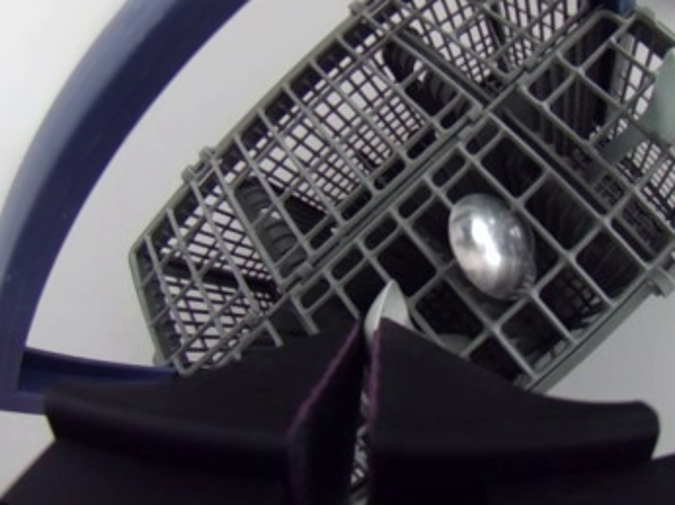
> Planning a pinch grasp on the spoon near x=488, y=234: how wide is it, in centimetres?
About 2.7 cm.
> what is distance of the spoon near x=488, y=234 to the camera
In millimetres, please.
About 107 mm.
